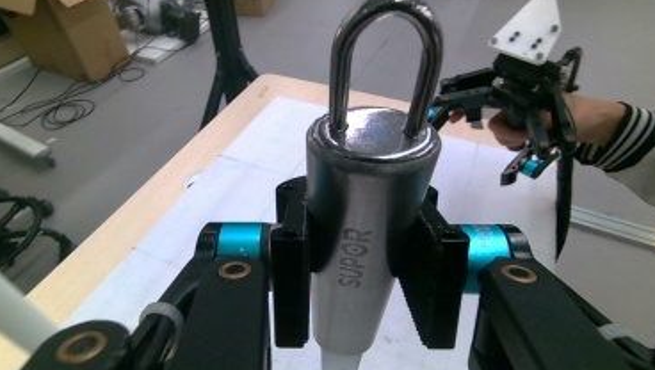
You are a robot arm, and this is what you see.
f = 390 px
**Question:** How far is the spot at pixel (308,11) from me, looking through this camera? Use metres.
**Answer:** Maybe 2.607 m.

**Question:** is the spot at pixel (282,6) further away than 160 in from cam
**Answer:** no

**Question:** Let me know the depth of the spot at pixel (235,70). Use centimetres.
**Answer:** 152.4 cm or so.

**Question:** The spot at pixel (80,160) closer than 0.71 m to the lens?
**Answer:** no

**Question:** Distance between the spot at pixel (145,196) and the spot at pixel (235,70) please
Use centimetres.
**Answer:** Best guess: 107.2 cm.

